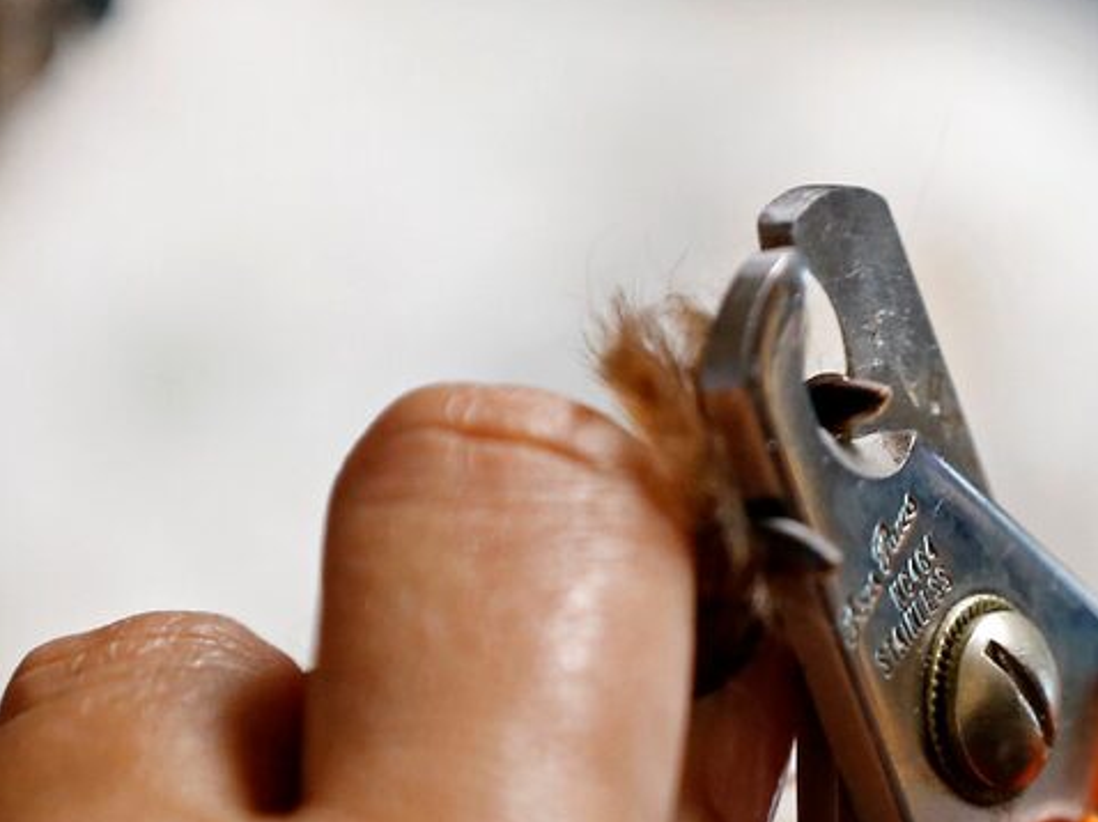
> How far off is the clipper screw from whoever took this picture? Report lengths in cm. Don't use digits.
Seventeen centimetres
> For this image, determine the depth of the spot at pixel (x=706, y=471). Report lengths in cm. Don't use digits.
Fifteen centimetres
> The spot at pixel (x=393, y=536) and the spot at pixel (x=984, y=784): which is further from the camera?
The spot at pixel (x=984, y=784)
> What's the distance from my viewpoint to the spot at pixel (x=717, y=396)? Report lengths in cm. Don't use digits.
Fifteen centimetres
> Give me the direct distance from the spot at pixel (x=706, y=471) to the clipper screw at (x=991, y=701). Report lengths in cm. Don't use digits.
Three centimetres
